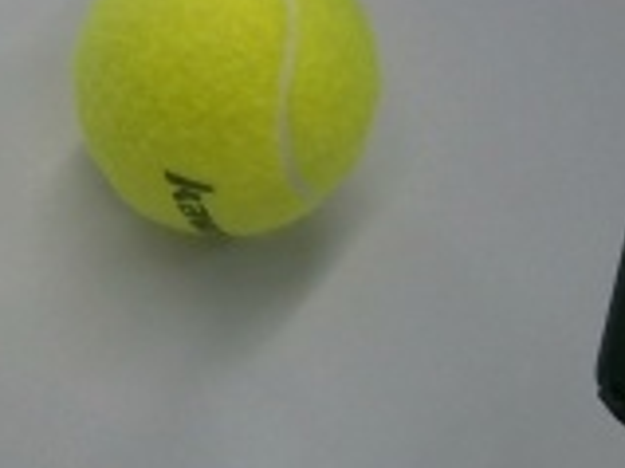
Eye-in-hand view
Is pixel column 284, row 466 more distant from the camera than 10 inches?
no
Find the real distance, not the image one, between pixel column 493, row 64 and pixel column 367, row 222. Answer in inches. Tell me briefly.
Best guess: 3.0 inches.
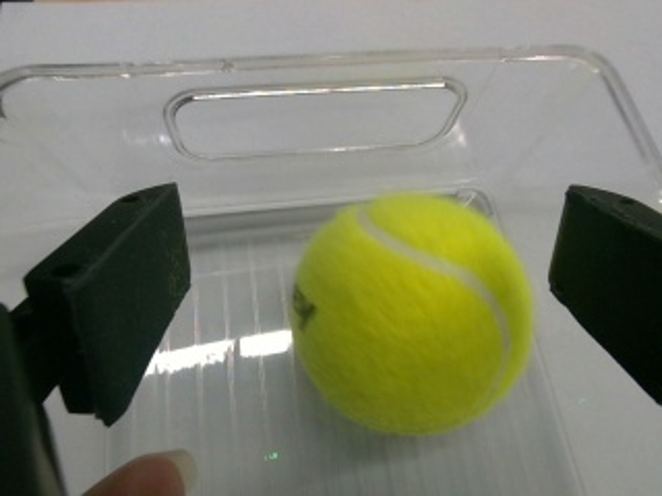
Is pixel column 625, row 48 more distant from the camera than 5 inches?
yes
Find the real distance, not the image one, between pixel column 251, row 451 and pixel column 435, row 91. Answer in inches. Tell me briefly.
Best guess: 6.8 inches.
